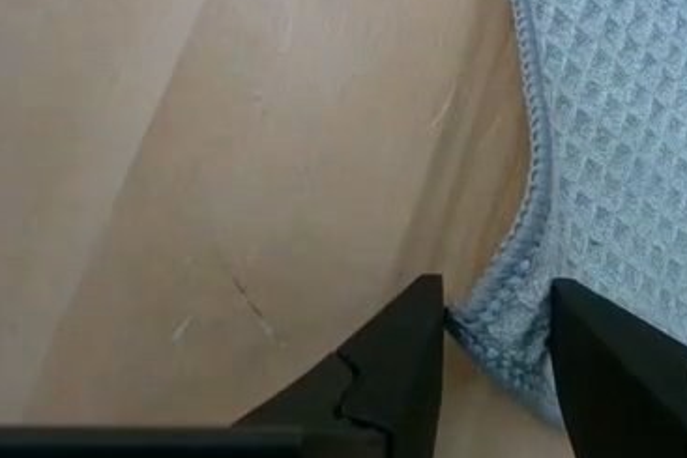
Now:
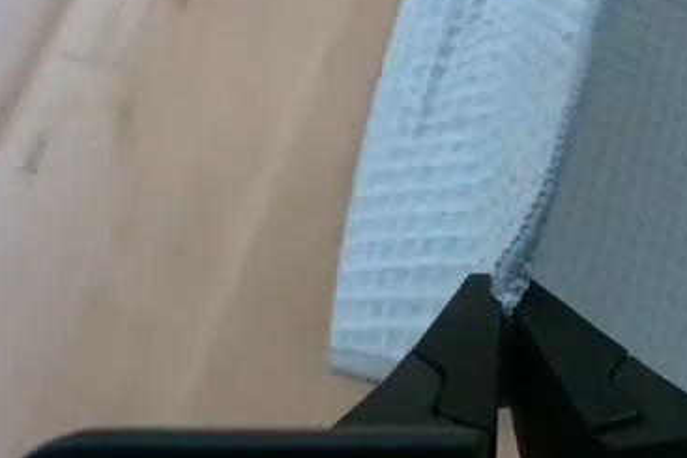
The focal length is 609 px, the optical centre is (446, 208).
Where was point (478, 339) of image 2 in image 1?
on the gripper
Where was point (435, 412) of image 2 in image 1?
on the gripper
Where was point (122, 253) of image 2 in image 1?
out of view
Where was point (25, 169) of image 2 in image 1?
out of view
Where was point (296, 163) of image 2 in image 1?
out of view
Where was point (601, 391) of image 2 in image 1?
on the gripper
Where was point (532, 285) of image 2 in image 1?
on the gripper
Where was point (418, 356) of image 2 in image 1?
on the gripper
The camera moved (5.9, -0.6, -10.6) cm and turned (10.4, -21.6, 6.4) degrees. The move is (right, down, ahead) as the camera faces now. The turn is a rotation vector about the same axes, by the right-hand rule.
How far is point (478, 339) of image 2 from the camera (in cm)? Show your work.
In image 1: it moves with the camera, so can't triangulate
Estimated depth ~ 7.9 cm
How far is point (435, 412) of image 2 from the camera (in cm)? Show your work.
In image 1: it moves with the camera, so can't triangulate
Estimated depth ~ 6.2 cm
